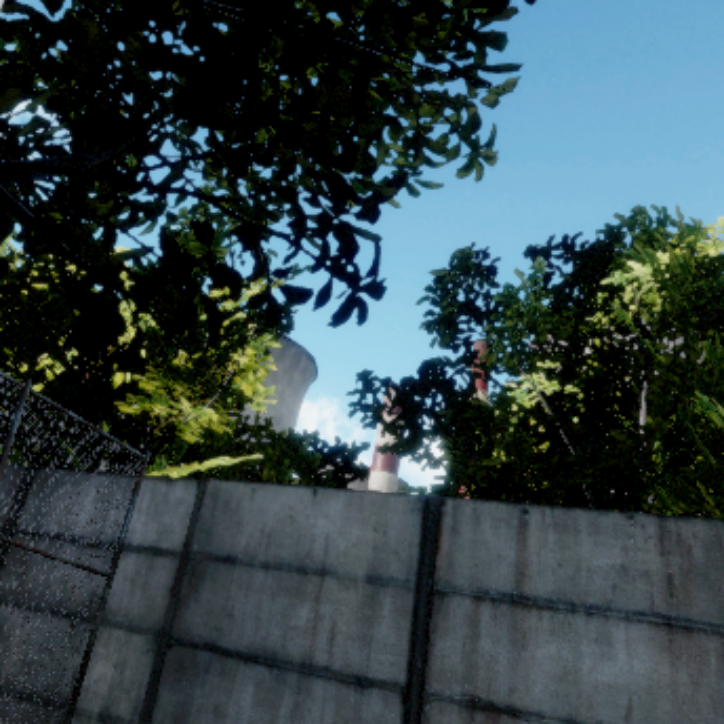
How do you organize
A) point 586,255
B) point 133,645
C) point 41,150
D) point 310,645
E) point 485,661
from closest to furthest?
point 41,150
point 485,661
point 310,645
point 133,645
point 586,255

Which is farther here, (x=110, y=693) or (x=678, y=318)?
(x=678, y=318)

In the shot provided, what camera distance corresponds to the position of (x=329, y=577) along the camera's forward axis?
283 inches

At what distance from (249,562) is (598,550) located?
11.9ft

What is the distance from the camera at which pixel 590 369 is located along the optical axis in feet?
41.9

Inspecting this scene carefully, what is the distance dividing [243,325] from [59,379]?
127 inches

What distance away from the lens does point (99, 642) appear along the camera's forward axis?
7698 mm

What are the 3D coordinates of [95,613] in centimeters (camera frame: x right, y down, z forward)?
(-326, 306, 789)

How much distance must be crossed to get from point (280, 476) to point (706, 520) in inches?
331

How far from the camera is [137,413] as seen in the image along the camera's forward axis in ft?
34.9

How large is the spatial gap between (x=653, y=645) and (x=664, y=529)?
102 cm

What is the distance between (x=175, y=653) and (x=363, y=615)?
7.22 feet

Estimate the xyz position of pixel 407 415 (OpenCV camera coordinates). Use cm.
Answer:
(76, 100, 1260)

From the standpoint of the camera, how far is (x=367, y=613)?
22.7 ft

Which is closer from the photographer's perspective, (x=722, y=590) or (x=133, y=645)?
(x=722, y=590)

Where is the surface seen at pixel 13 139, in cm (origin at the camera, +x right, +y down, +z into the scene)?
(-178, -112, 325)

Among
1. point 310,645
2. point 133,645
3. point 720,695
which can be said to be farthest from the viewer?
point 133,645

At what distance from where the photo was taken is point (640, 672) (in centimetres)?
609

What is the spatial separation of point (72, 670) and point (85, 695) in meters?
0.35

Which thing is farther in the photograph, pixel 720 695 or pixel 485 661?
pixel 485 661

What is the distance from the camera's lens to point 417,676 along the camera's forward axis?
651 cm

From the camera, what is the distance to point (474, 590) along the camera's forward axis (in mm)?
6737

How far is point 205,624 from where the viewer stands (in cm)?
736
